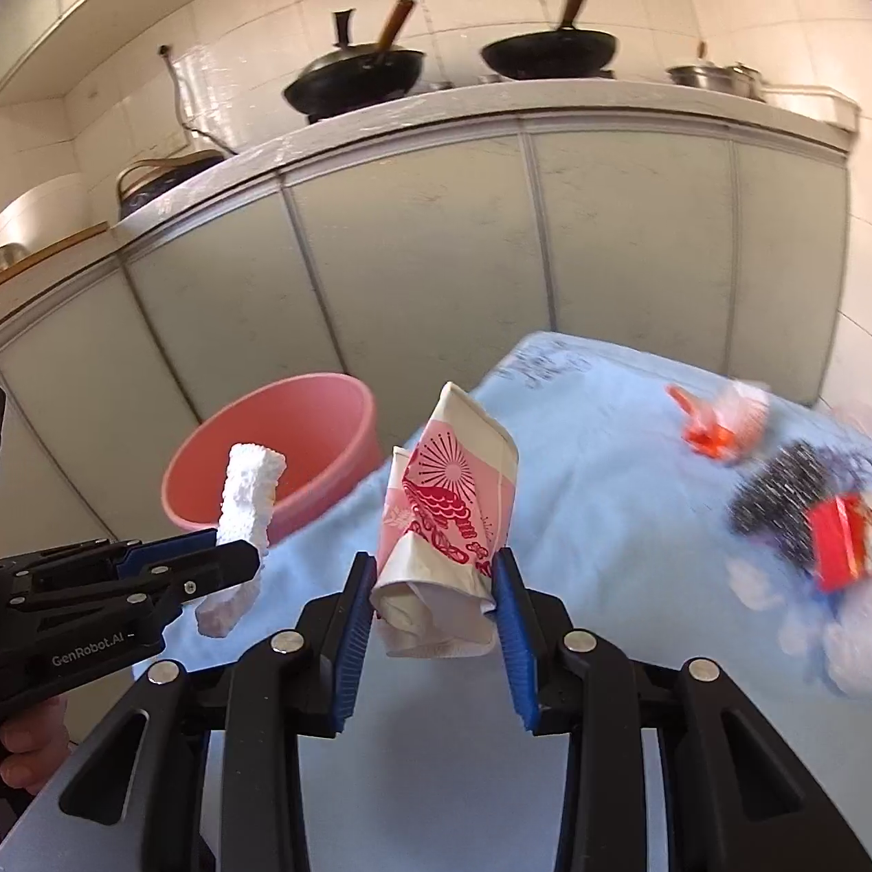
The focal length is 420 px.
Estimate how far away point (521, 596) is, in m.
0.10
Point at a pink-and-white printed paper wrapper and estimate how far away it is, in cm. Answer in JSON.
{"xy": [451, 491], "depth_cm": 12.9}
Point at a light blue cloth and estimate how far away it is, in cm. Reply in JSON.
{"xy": [432, 795], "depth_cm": 13.9}
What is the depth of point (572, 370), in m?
0.33
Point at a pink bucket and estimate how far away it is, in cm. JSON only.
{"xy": [318, 420], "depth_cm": 46.5}
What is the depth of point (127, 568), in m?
0.15
